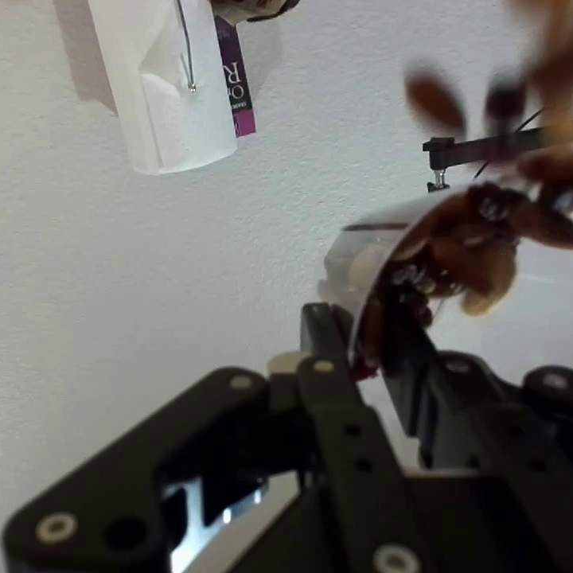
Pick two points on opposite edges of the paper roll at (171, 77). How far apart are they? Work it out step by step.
Actual size ≈ 13.7 cm
Endpoints: (111, 90), (221, 68)
Apparent size = √((221 − 111)² + (90 − 68)²) = 112 px
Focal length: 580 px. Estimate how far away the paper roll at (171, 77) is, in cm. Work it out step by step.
Distance from the camera = focal length × actual size / apparent size = 580 × 13.7 / 112 = 70.9 cm
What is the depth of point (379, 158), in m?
1.00
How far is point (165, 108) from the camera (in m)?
0.71
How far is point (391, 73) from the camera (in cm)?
95.7
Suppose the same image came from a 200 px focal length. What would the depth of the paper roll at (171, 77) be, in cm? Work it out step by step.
Distance from the camera = focal length × actual size / apparent size = 200 × 13.7 / 112 = 24.5 cm
